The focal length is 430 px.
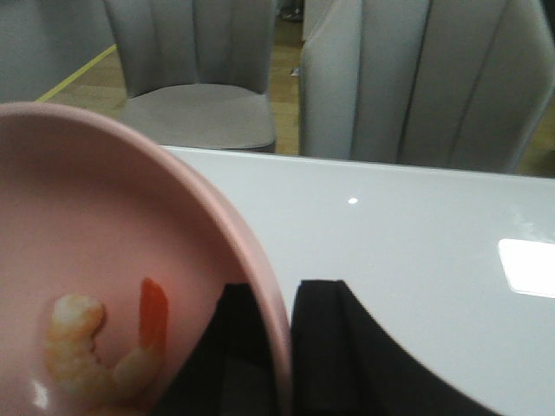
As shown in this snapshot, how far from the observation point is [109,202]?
13.2 cm

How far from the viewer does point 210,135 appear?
1.201 m

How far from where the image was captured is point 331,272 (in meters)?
0.403

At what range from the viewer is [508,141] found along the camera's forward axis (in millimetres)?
841

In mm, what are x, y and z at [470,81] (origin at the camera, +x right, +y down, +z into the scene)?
(396, -238, 874)

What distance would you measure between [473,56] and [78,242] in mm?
902

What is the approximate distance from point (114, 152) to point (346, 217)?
0.372 meters

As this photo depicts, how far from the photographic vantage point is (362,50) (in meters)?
0.904

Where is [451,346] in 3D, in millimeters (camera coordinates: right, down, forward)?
(140, 118, 343)

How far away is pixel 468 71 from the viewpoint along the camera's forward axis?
0.871 metres

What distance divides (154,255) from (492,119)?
34.40 inches

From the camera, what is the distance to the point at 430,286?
39.1 cm

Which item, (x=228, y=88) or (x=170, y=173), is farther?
(x=228, y=88)

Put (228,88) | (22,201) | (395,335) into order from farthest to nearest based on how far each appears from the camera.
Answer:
(228,88) → (395,335) → (22,201)

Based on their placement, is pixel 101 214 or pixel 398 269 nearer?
pixel 101 214

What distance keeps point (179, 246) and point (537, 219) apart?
1.491ft

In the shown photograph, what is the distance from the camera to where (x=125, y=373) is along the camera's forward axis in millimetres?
139

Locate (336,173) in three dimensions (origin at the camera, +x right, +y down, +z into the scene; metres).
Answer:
(0.076, -0.030, 0.526)

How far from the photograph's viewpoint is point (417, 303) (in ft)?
1.231

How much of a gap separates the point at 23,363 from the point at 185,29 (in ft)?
4.480

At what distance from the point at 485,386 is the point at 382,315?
0.088 meters

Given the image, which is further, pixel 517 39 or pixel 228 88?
pixel 228 88

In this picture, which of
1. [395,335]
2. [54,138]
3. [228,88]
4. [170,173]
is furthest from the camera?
[228,88]
